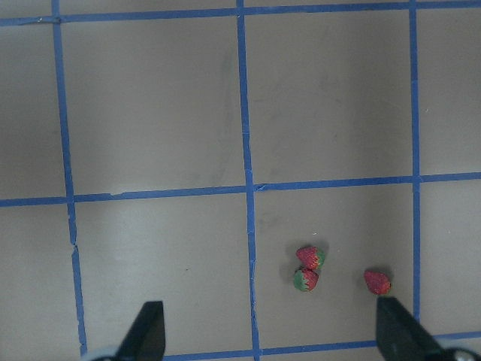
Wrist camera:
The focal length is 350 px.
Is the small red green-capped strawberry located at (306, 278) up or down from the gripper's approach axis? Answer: down
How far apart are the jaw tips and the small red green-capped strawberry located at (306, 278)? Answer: approx 0.33 m
